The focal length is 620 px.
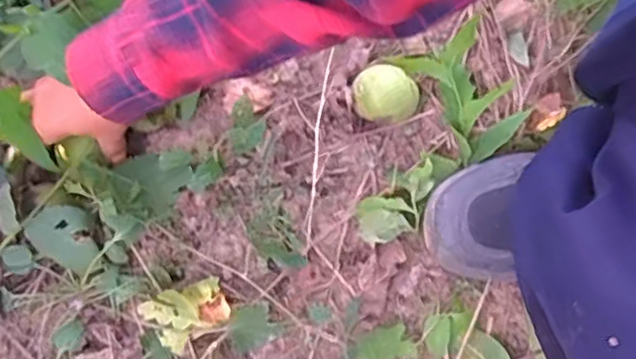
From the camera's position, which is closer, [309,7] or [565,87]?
[309,7]

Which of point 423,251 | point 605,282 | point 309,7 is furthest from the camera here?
point 423,251

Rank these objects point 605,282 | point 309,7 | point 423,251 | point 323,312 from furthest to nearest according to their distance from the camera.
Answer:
point 423,251
point 323,312
point 309,7
point 605,282

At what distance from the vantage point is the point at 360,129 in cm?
51.0

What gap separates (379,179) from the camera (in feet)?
1.670

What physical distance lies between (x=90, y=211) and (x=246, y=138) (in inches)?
5.14

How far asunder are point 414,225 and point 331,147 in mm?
92

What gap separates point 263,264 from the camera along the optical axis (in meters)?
0.483

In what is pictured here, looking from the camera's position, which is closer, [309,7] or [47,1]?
[309,7]

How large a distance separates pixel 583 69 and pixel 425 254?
24.7 centimetres

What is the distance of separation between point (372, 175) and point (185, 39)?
20.2 centimetres

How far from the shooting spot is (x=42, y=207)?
0.459 metres

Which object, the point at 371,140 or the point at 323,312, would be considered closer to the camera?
the point at 323,312

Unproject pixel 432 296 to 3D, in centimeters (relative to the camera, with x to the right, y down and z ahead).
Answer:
(9.2, 9.4, 49.6)

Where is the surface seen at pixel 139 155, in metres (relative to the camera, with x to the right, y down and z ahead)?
(-0.146, -0.019, 0.505)

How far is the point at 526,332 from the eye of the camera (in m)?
0.485

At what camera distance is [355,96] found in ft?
1.631

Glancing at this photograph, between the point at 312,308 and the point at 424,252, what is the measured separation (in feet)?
0.354

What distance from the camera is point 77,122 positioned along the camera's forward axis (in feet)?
1.415

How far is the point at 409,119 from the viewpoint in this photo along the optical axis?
507mm

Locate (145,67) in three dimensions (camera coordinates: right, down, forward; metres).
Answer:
(-0.107, -0.069, 0.382)

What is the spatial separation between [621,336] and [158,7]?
0.303 m

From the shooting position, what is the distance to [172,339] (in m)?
0.453
